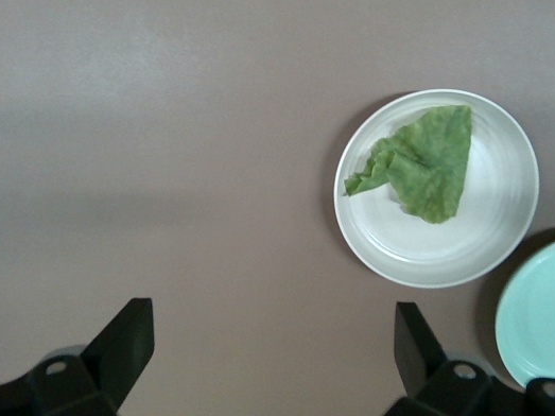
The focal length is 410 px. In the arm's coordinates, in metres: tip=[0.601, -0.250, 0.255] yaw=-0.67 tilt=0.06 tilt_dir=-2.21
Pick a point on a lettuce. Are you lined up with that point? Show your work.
Lettuce: pixel (421, 165)
Spot straight below the gripper: (290, 188)
Gap right in the picture ≈ 0.129 m
Gap up in the picture ≈ 0.026 m
Picture right, in the arm's axes = (cos(yaw), sin(yaw)) = (cos(-0.67), sin(-0.67)) = (0.784, -0.621)
Picture up, in the arm's axes = (-sin(yaw), cos(yaw)) = (0.621, 0.784)
Move = gap right × picture right + gap up × picture up = 0.129 × (0.784, -0.621) + 0.026 × (0.621, 0.784) = (0.117, -0.060) m
Goal = tip + move = (0.601, -0.250) + (0.117, -0.060) = (0.718, -0.310) m
Distance to move = √(0.117² + (-0.060)²) = 0.131 m
Lined up (within 0.02 m)? 0.131 ≥ 0.02, so no
